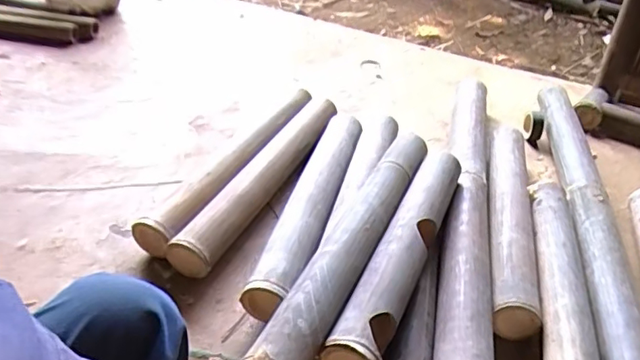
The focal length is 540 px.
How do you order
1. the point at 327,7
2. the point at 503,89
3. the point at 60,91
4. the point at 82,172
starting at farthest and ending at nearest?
1. the point at 327,7
2. the point at 503,89
3. the point at 60,91
4. the point at 82,172

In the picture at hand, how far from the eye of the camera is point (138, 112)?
1.27 metres

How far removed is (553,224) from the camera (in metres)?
0.94

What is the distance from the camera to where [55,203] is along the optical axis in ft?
3.25

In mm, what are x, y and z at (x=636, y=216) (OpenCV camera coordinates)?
(593, 68, 992)

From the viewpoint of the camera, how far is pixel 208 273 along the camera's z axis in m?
0.86

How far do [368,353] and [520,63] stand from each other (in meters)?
1.83

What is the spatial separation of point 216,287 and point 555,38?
2.08 m

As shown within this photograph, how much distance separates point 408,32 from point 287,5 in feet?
1.79

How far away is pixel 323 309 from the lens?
67.2cm

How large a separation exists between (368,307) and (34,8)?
142.3 cm

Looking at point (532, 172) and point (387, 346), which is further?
point (532, 172)

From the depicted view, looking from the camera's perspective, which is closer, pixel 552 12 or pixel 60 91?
pixel 60 91

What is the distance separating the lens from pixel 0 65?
139.7 cm

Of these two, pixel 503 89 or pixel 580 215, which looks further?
pixel 503 89

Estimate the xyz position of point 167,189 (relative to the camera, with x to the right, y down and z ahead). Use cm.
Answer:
(-29.6, 1.8, 106.1)

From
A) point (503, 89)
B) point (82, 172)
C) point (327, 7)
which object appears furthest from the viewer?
point (327, 7)

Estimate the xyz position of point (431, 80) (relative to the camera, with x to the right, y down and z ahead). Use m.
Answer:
(0.318, -0.285, 1.526)

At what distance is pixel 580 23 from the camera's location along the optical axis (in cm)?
249.8

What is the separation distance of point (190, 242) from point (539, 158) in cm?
82.7

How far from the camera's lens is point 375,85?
151.0 cm

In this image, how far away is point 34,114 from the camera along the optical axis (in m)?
1.26

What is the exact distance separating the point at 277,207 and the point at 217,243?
0.16 m
